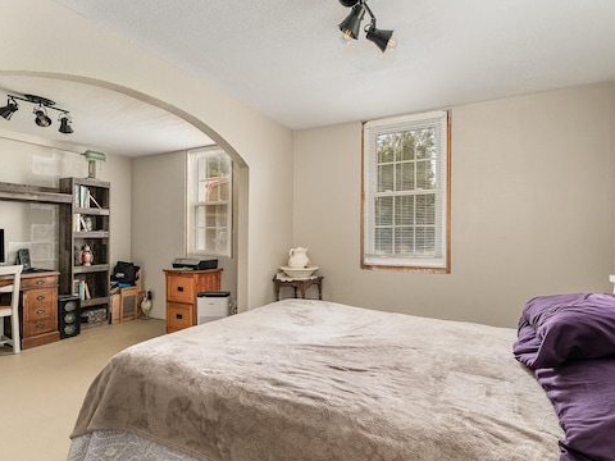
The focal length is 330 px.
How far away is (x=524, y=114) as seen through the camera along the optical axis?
3049 mm

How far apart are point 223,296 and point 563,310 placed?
11.4ft

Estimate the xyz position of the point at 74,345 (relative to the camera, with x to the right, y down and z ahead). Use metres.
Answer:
(-2.84, 1.41, 4.19)

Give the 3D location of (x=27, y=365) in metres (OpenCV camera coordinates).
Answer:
(-2.85, 1.38, 3.50)

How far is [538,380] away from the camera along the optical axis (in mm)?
1173

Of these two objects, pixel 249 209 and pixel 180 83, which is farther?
pixel 249 209

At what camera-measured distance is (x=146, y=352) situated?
155 cm

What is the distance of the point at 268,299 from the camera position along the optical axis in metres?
3.85

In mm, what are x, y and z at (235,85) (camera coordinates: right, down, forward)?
(-636, -1290, 3038)

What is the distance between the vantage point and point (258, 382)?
1270mm

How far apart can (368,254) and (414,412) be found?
2.83 m

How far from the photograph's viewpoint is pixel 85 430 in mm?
1462

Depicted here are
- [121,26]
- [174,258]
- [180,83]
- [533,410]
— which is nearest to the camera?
[533,410]

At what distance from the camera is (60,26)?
203 centimetres

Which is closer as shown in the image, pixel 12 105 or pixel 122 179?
pixel 12 105

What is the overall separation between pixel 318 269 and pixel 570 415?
10.6 ft

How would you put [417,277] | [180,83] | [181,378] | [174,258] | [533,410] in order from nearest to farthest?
1. [533,410]
2. [181,378]
3. [180,83]
4. [417,277]
5. [174,258]

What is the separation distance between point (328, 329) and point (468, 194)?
2162 mm

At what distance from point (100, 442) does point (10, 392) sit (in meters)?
2.23

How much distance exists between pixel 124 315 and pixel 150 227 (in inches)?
56.8

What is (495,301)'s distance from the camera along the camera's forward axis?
10.3 ft

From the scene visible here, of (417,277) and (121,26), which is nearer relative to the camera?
(121,26)

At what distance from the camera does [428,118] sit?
3500mm
